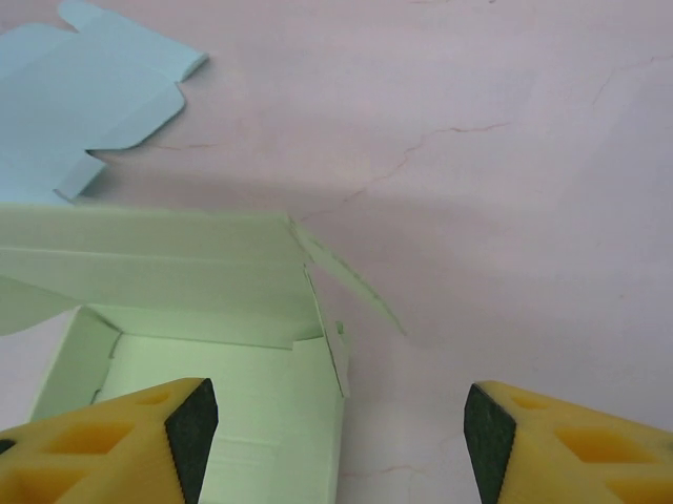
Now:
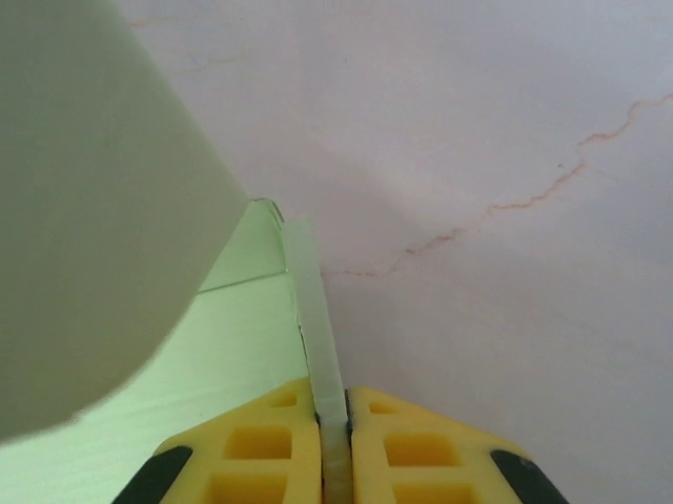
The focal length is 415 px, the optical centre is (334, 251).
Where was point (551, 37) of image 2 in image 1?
[386, 120]
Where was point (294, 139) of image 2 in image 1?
[292, 171]
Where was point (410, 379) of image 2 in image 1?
[354, 242]
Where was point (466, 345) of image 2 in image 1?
[374, 227]
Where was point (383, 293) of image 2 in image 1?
[337, 215]
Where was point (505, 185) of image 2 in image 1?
[378, 171]
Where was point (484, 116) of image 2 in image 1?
[365, 150]
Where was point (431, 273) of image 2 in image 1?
[355, 205]
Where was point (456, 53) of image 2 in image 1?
[350, 131]
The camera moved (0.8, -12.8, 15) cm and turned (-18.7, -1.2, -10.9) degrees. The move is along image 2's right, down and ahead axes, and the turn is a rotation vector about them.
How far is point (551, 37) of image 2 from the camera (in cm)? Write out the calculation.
In image 1: (386, 120)
Lens distortion: small
Corrected for the turn = (386, 120) rotated by (18.7, 1.2, 10.9) degrees = (448, -36)
Parallax in x = 448 - 551 = -103 px
Pixels from centre = 448 - 334 = 114 px
Depth = (focal length · move right - pixels from centre · move ahead) / parallax = (415 · 0.8 - 114 · 15) / (-103) = (332 - 1710) / (-103) = -1378 / (-103) = 13.4 cm
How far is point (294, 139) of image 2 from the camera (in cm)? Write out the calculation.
In image 1: (292, 171)
Lens distortion: small
Corrected for the turn = (292, 171) rotated by (18.7, 1.2, 10.9) degrees = (328, 9)
Parallax in y = 9 - 139 = -130 px
Pixels from centre = 9 - 251 = -242 px
Depth = (focal length · move down - pixels from centre · move ahead) / parallax = (415 · (-12.8) - (-242) · 15) / (-130) = (-5312 - (-3630)) / (-130) = -1682 / (-130) = 12.9 cm
